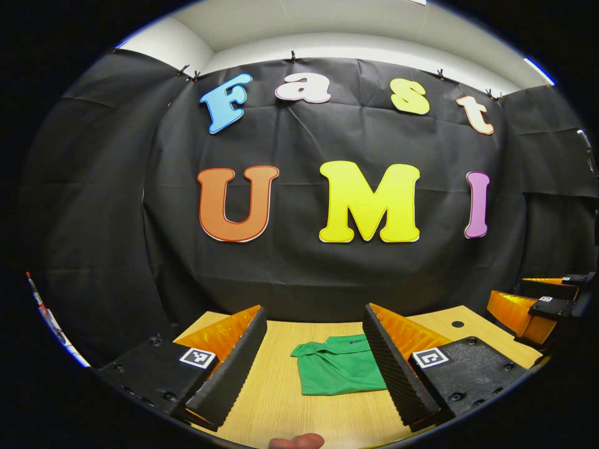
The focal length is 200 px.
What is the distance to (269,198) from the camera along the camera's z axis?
0.610 metres

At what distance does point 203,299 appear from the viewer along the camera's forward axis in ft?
2.109

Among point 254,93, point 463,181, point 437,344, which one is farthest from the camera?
point 254,93

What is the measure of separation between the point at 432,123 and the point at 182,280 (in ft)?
3.853

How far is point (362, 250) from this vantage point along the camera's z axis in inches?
22.88

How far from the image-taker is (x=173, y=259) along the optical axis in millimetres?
625

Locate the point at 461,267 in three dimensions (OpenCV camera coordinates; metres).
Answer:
(0.582, 0.175, 0.533)

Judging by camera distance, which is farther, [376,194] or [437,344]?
[376,194]

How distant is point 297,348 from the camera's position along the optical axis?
0.456 meters

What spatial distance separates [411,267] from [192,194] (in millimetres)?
796

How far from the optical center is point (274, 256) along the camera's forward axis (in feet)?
2.009

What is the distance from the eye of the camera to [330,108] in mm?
580

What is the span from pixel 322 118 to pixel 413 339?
0.696m

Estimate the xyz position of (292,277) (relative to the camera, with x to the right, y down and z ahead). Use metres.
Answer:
(-0.025, 0.187, 0.607)

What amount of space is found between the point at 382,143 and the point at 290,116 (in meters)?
0.330

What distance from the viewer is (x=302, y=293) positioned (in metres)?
0.606

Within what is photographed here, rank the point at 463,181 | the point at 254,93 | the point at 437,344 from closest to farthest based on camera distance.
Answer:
the point at 437,344, the point at 463,181, the point at 254,93

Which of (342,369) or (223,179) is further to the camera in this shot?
(223,179)

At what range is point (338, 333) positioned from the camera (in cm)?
53.0

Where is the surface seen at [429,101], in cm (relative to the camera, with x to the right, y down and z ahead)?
(51.9, -59.4, 54.3)

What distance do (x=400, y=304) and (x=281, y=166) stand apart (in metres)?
0.669

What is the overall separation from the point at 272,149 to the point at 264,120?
5.74 inches

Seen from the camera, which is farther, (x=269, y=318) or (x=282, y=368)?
(x=269, y=318)
